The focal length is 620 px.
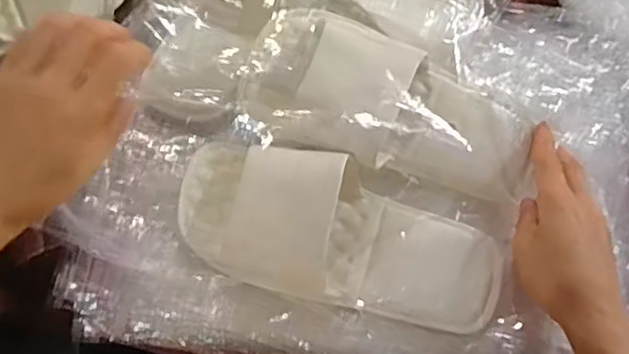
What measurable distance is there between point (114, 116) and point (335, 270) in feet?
0.593

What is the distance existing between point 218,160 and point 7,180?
15.0cm

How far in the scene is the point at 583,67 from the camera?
1.627 ft

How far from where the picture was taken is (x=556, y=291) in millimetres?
397

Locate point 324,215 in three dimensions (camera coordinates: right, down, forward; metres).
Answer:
(0.007, 0.025, 0.408)

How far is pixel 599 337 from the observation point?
0.374 m

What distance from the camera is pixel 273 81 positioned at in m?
0.455

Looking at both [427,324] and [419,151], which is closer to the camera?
[427,324]

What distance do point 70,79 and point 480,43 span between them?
31.8 centimetres

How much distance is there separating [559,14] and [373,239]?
268mm

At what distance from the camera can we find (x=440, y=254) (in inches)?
17.63

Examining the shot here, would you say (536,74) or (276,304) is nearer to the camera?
(276,304)

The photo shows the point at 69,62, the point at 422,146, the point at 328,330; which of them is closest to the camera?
the point at 69,62

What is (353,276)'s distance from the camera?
43.5cm

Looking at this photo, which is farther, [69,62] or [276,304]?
[276,304]

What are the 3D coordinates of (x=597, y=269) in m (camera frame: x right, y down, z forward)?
(0.179, 0.058, 0.395)

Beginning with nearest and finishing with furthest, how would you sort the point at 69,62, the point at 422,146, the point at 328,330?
the point at 69,62, the point at 328,330, the point at 422,146

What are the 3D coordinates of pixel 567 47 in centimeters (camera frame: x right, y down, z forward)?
(20.1, -10.3, 50.0)

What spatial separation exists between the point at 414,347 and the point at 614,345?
122 millimetres

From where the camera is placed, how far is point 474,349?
0.421m

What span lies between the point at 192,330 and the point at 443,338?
17.3 cm

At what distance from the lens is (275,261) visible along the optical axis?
41.7 centimetres

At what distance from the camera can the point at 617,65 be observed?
0.491 m
